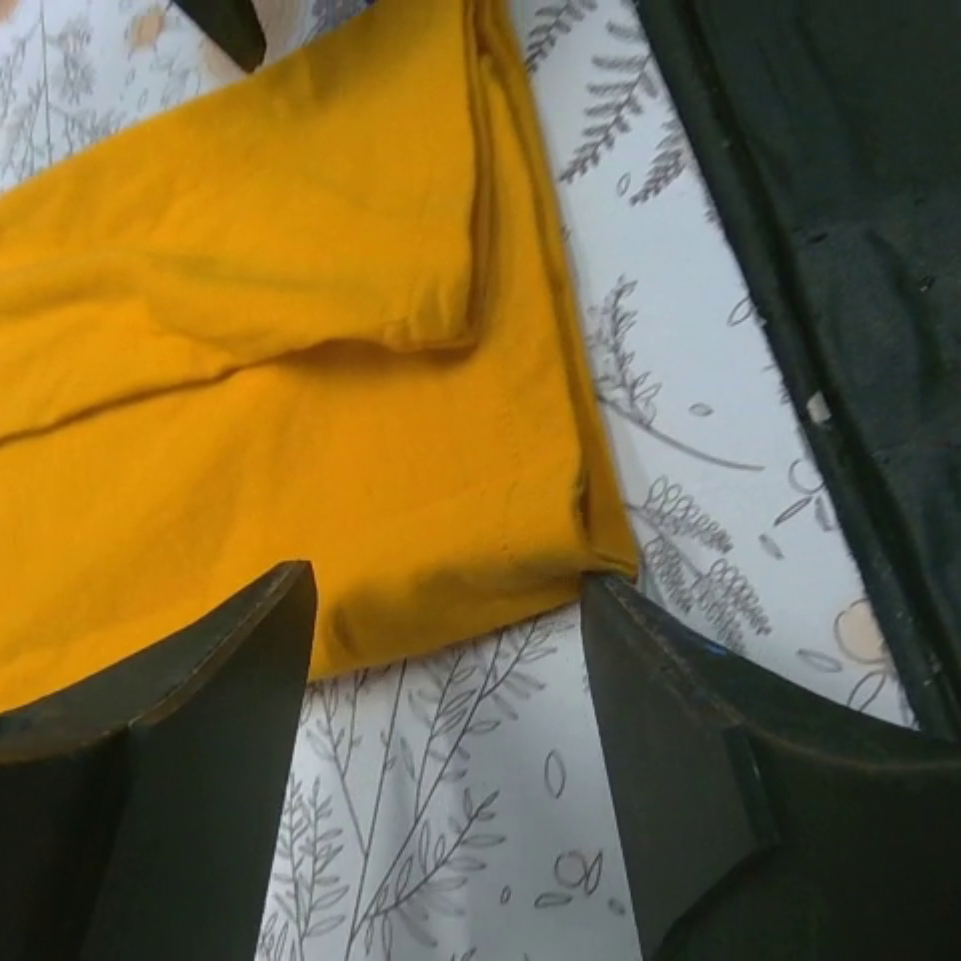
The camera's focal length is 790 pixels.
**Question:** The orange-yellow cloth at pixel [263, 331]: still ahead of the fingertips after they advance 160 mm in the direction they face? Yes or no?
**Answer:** no

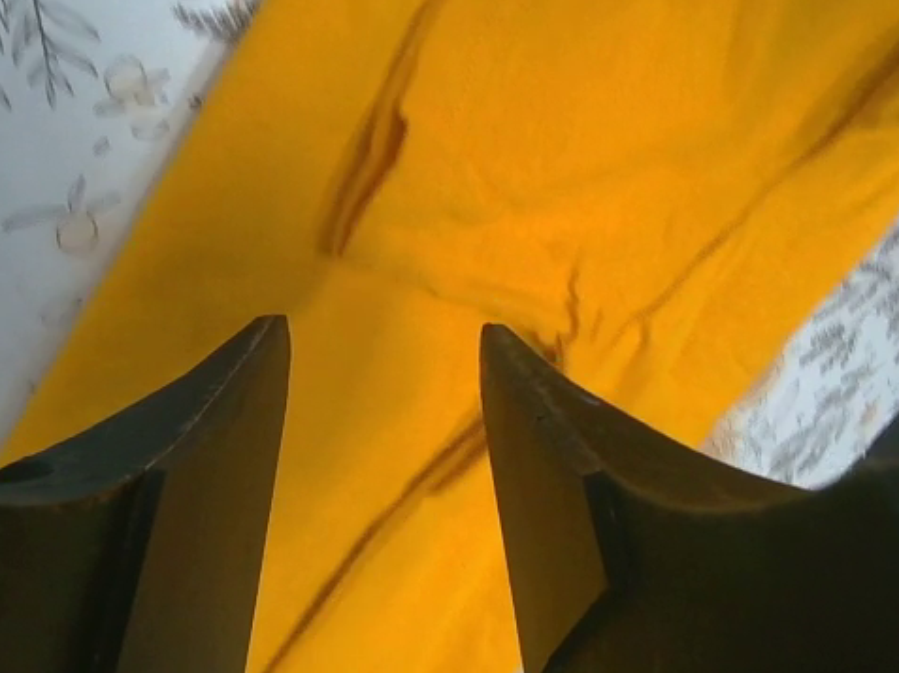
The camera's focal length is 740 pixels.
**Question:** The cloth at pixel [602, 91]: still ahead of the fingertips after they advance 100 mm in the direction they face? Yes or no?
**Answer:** no

